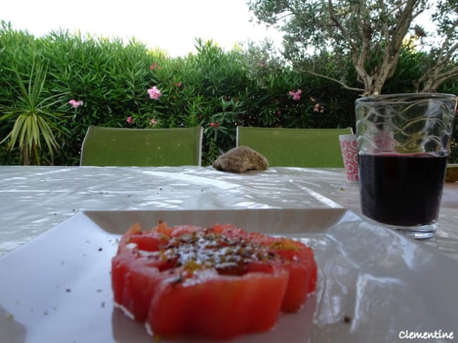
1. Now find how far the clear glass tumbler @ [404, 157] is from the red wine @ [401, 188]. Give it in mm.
~23 millimetres
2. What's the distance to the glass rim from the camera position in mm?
The glass rim sits about 378 millimetres away.
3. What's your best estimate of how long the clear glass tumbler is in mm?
Approximately 107 millimetres.
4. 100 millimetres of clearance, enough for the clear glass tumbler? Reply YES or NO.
YES
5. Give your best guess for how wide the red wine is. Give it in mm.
Roughly 64 millimetres.
